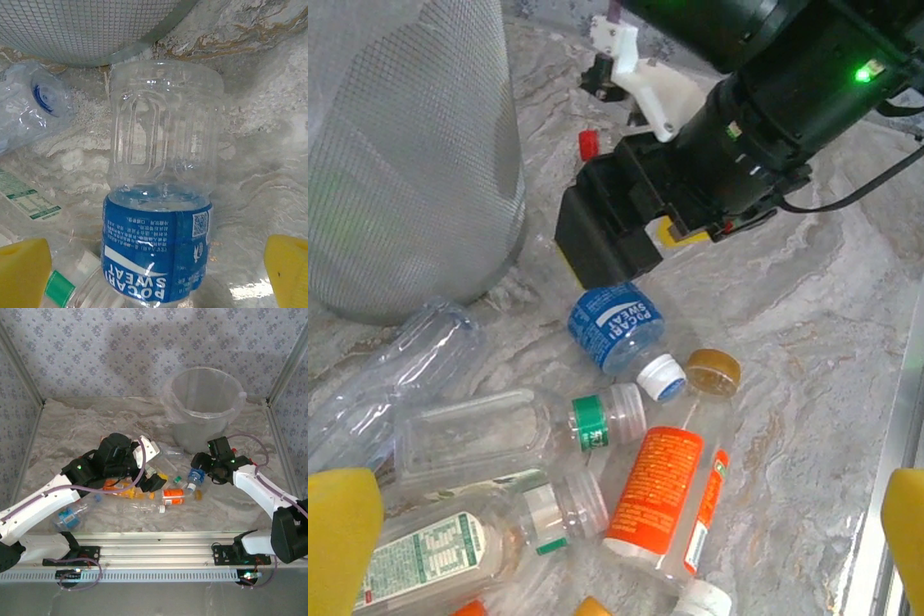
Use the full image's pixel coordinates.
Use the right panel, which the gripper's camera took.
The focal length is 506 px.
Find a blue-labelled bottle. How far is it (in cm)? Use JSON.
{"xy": [617, 327], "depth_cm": 35.5}
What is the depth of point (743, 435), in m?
0.377
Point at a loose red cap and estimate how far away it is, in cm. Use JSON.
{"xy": [588, 143], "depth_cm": 48.6}
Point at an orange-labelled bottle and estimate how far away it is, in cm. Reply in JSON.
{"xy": [656, 501], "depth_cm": 29.4}
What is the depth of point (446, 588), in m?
0.274
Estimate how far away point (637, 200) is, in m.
0.256
